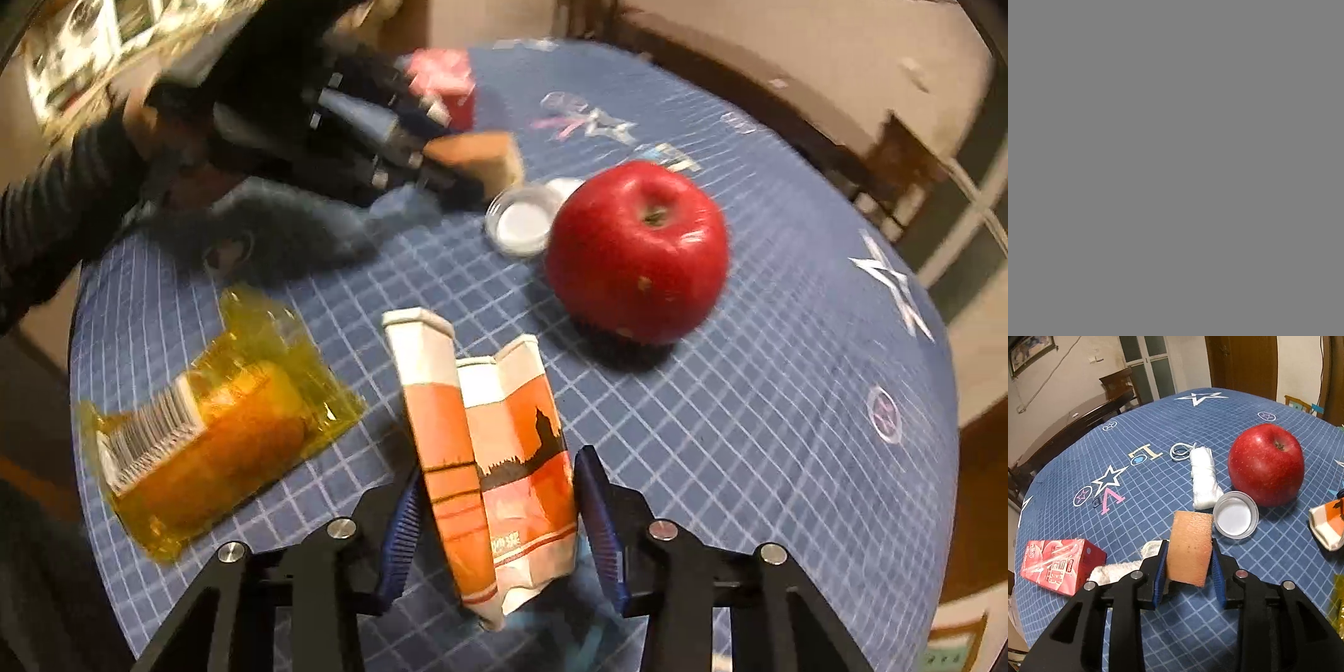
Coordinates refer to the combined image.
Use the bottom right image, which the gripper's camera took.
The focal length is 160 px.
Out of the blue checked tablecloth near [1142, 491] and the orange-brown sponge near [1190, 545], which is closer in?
For the blue checked tablecloth near [1142, 491] versus the orange-brown sponge near [1190, 545], closer to the camera is the orange-brown sponge.
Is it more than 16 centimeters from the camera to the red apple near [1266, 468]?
No.
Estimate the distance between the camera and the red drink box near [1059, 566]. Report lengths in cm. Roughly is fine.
Along the camera's viewing axis, the red drink box near [1059, 566] is 11 centimeters out.
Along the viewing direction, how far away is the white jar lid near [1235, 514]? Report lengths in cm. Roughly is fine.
The white jar lid near [1235, 514] is at a depth of 13 centimeters.
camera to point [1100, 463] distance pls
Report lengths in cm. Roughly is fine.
In camera coordinates, point [1100, 463] has a depth of 26 centimeters.
